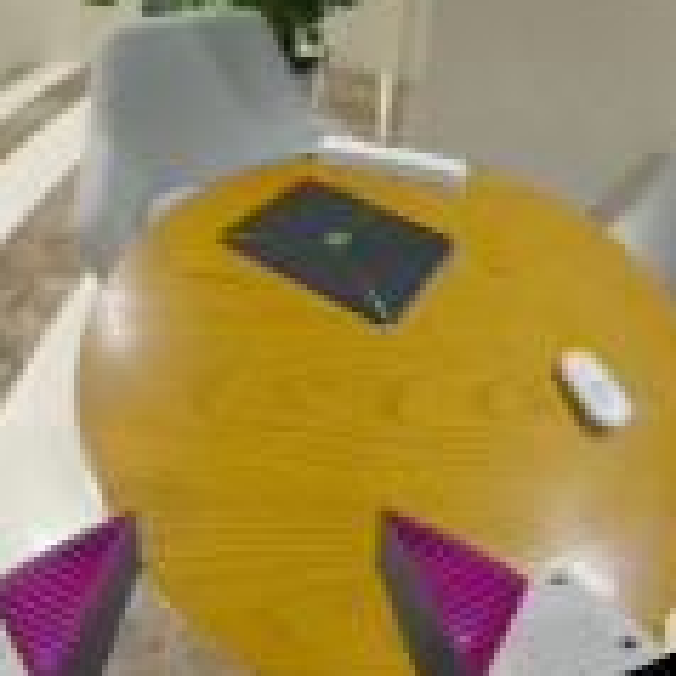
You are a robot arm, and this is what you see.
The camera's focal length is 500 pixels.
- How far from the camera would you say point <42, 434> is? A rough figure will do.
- 1.19 m
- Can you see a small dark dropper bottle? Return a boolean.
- false
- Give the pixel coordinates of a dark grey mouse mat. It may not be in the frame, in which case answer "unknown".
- <338, 247>
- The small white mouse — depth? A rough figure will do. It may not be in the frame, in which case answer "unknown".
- 0.48 m
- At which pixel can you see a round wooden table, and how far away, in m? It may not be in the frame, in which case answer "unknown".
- <309, 411>, 0.45 m
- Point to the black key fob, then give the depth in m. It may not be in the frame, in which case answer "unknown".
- unknown
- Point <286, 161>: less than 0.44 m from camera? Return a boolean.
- false
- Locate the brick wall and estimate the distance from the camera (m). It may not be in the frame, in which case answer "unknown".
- unknown
